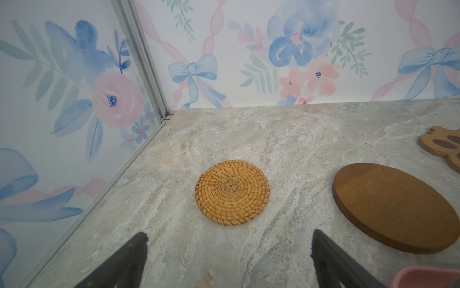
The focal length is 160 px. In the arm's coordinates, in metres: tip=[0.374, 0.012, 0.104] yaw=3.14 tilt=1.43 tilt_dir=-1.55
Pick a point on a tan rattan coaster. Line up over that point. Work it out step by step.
Tan rattan coaster: at (232, 190)
Going straight down, the gripper lands: below the picture
Offset right in the picture: about 0.000 m
Offset up in the picture: about 0.110 m
Picture right, in the arm's axes = (cos(yaw), sin(yaw)) = (cos(3.14), sin(3.14)) = (-1.000, 0.002)
Picture up, in the arm's axes = (-sin(yaw), cos(yaw)) = (-0.002, -1.000)
Move = offset right * picture right + offset up * picture up = 0.000 * (-1.000, 0.002) + 0.110 * (-0.002, -1.000) = (0.000, -0.110) m
Goal = tip + move = (0.374, 0.012) + (0.000, -0.110) = (0.374, -0.098) m
Distance to move = sqrt(0.000^2 + (-0.110)^2) = 0.110 m
Lined up before moving (within 0.02 m)? 0.110 >= 0.02, so no
